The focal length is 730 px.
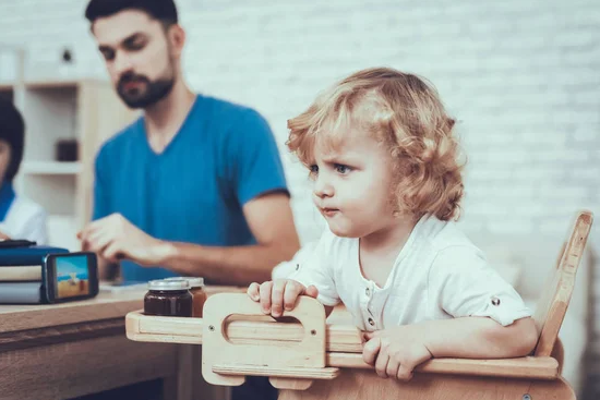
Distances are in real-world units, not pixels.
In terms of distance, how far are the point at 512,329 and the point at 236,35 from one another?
3546mm

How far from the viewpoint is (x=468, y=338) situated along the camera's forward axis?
1006 mm

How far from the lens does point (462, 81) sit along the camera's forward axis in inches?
146

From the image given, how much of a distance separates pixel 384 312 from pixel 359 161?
253 mm

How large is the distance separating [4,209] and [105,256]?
79 centimetres

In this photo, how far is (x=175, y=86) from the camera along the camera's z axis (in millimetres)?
2126

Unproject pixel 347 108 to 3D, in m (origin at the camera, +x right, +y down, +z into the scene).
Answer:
(0.08, -0.15, 1.16)

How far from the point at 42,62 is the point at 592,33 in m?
3.43

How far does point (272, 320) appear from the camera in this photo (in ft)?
3.76

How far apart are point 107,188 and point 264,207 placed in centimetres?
55

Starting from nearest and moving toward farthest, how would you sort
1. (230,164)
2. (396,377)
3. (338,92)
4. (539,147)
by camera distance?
(396,377) → (338,92) → (230,164) → (539,147)

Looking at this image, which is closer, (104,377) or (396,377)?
(396,377)

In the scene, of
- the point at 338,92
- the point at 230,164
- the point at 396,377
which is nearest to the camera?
the point at 396,377

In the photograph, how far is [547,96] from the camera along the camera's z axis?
356 centimetres

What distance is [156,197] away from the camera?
2026 millimetres

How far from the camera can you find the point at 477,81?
3695mm

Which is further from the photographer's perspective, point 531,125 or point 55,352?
point 531,125

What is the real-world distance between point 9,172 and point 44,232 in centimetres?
22

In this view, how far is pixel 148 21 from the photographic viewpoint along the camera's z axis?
2123mm

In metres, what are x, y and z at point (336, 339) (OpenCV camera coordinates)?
(0.05, 0.20, 1.03)

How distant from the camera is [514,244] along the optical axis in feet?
11.5

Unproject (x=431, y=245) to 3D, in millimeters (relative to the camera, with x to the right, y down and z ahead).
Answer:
(207, 72, 1151)
